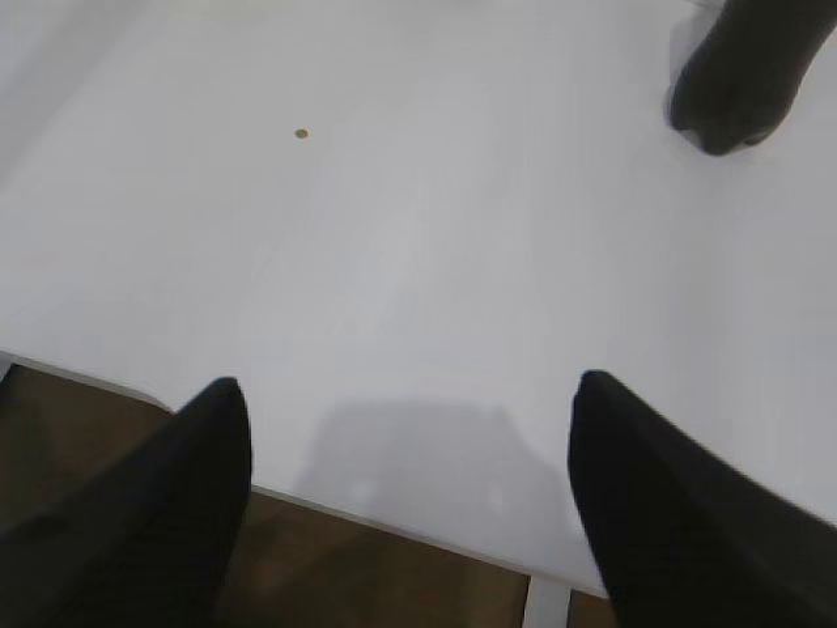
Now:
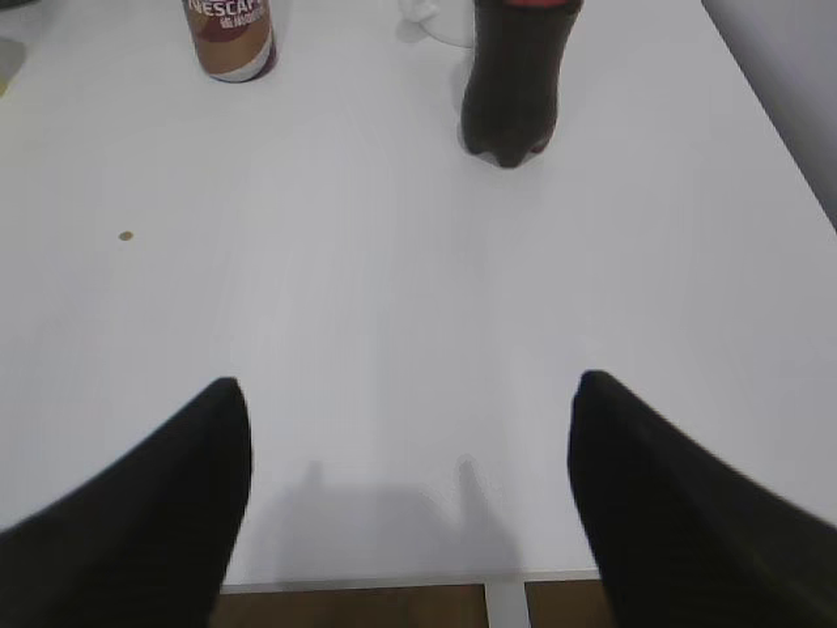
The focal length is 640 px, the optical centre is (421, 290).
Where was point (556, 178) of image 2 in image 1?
[765, 179]
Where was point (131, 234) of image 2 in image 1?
[306, 133]
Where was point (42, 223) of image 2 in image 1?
[227, 102]
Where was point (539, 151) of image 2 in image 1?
[755, 143]
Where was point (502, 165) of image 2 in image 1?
[707, 150]
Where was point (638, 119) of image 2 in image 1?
out of view
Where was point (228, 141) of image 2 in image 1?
[418, 57]
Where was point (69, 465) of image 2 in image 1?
[207, 346]
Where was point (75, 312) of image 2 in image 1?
[240, 199]
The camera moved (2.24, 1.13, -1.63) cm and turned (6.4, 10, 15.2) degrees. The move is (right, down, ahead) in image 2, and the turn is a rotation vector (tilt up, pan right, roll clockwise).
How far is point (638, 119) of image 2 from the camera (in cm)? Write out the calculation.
In image 1: out of view, so can't triangulate
Depth by eye: about 43.0 cm
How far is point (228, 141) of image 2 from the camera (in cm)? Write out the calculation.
In image 1: (418, 57)
Lens distortion: small
With the camera's turn undone = (418, 57) rotated by (-6.4, -10, -15.2) degrees = (257, 153)
Disparity in x = 257 - 228 = 29 px
Pixels from centre = 257 - 421 = -164 px
Depth = (focal length * move right - pixels from centre * move ahead) / disparity = (640 * 2.24 - (-164) * (-1.63)) / 29 = (1433.6 - 267.32) / 29 = 1166.28 / 29 = 40.2 cm
